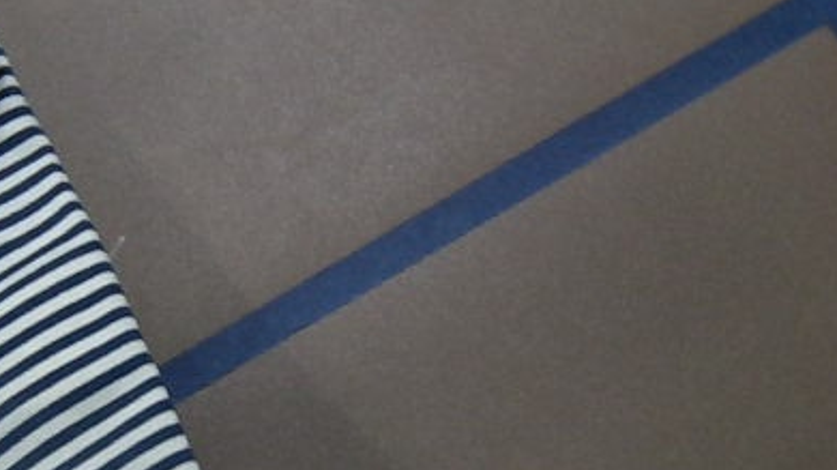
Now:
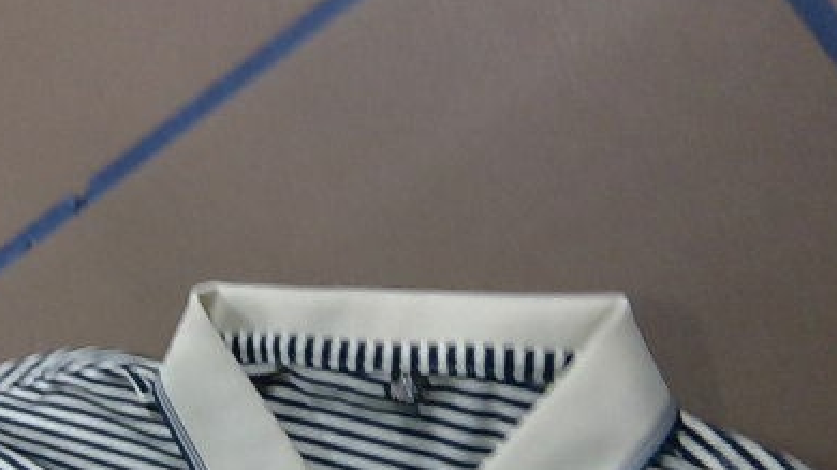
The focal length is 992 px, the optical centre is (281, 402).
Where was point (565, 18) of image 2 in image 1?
[740, 357]
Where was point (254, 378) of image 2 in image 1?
out of view
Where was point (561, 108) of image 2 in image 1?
out of view
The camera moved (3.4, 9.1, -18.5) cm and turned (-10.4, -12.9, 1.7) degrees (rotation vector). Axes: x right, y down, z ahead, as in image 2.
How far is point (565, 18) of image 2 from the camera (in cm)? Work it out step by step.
Same point in image 1: (740, 357)
Lens distortion: small
Without the rotation = (740, 357) rotated by (10.4, 12.9, -1.7) degrees = (1064, 131)
Parallax in x = 1064 - 565 = 499 px
Pixels from centre = 1064 - 281 = 783 px
Depth = (focal length * move right - pixels from centre * move ahead) / parallax = (992 * 3.4 - 783 * (-18.5)) / 499 = (3372.8 - (-14485.5)) / 499 = 17858.3 / 499 = 35.8 cm
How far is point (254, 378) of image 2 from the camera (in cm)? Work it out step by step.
Same point in image 1: out of view, so can't triangulate
Depth by eye ~ 38.7 cm
